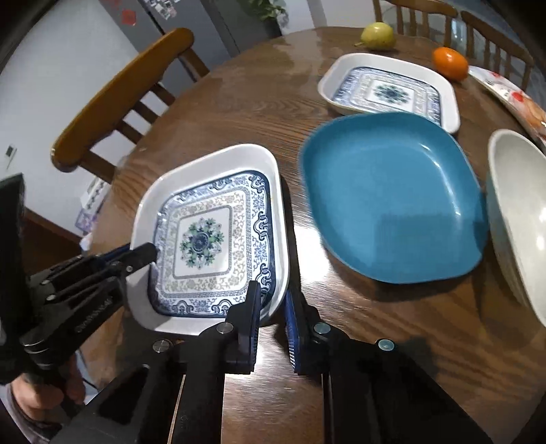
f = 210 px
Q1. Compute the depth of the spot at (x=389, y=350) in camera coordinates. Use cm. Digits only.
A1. 6.1

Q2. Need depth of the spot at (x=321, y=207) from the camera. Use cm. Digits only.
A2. 13.8

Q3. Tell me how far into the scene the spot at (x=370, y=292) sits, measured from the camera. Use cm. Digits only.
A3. 11.8

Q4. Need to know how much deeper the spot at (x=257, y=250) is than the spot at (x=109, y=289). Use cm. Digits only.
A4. 4.5

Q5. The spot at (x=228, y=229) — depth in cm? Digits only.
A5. 15.4

